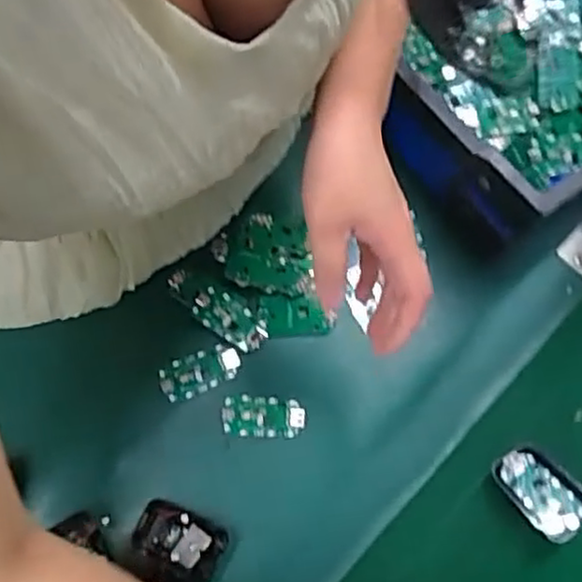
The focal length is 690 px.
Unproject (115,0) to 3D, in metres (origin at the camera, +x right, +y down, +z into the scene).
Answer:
(-0.052, -0.084, 0.209)

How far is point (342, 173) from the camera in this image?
39.0 cm

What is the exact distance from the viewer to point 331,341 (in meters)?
0.58

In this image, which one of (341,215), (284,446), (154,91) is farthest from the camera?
(284,446)

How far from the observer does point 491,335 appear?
590mm

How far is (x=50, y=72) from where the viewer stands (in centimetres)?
21.4

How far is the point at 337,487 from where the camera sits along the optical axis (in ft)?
1.77

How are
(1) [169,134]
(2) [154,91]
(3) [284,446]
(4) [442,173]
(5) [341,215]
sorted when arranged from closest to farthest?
(2) [154,91]
(1) [169,134]
(5) [341,215]
(3) [284,446]
(4) [442,173]

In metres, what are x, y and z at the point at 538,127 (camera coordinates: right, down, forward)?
(0.203, -0.133, 0.635)

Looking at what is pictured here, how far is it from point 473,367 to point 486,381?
15mm

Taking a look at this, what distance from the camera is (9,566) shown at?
0.972 feet

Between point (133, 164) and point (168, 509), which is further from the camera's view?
point (168, 509)

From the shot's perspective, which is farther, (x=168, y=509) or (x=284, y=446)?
(x=284, y=446)

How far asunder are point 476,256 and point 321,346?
146mm

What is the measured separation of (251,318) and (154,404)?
106 millimetres

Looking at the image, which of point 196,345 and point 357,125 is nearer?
point 357,125

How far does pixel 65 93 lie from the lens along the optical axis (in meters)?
0.23

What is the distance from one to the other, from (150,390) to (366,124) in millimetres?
273

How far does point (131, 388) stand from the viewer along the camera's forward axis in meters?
0.54

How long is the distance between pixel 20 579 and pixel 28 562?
0.01 metres

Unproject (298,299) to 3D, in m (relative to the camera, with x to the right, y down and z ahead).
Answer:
(0.004, 0.009, 0.585)

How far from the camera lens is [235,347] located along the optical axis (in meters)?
0.56

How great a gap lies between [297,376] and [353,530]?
5.03 inches
